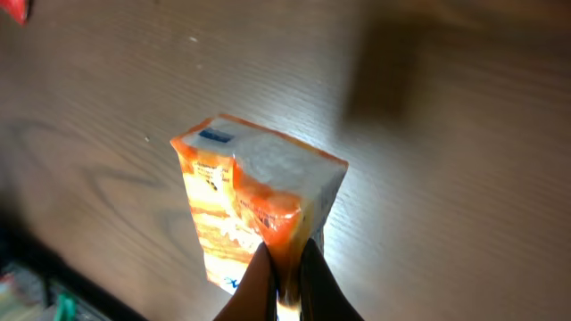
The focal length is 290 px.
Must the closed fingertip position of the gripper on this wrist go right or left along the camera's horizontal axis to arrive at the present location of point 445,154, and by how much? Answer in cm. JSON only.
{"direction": "right", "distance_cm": 9.2}

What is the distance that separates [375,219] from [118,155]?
229mm

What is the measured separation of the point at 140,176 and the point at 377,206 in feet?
0.678

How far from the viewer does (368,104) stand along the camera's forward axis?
6.66 inches

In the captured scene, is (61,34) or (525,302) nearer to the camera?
(525,302)

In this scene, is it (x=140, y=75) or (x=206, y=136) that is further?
(x=140, y=75)

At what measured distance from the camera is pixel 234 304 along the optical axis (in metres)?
0.058

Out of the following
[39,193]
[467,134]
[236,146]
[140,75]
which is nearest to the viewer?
[236,146]

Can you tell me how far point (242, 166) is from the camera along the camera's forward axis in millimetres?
88

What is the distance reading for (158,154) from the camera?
0.246 m

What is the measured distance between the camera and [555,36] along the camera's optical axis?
0.426 feet

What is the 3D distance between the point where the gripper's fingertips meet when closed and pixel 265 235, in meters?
0.020

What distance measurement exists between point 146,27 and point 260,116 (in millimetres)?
107

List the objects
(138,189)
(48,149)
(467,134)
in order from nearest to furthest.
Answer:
1. (467,134)
2. (138,189)
3. (48,149)

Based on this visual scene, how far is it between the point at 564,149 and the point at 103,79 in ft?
1.027

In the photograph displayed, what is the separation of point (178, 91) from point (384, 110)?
0.147 m

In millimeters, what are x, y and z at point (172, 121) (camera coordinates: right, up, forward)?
(-87, 30, 228)

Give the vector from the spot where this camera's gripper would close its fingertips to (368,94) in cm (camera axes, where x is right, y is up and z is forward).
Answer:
(5.0, 7.2, 7.3)

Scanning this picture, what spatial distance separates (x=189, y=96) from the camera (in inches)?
8.44

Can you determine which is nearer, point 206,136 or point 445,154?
point 206,136

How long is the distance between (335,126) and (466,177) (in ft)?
0.260

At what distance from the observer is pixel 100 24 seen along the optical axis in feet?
0.731

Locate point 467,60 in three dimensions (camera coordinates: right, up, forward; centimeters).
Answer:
(9.3, 5.0, 14.4)

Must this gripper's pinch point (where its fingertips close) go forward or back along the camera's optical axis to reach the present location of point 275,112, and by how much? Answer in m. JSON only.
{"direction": "forward", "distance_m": 0.098}

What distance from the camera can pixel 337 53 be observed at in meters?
0.166

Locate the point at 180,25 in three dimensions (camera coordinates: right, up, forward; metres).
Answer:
(-0.070, 0.092, 0.197)

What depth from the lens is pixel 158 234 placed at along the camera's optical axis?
28.1 cm
